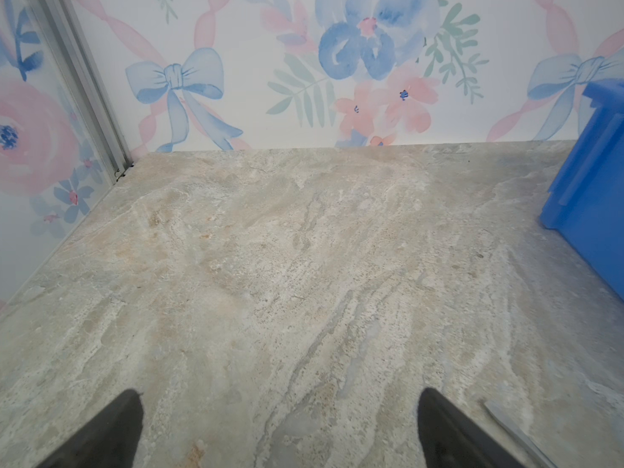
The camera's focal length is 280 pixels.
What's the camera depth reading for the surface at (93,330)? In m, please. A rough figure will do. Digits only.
0.20

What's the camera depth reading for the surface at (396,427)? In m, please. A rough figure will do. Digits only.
0.17

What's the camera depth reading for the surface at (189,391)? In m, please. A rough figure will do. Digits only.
0.18

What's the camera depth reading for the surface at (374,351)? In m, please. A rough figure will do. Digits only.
0.20

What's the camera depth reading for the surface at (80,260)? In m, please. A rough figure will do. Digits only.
0.26

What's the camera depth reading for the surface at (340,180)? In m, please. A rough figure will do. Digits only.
0.36

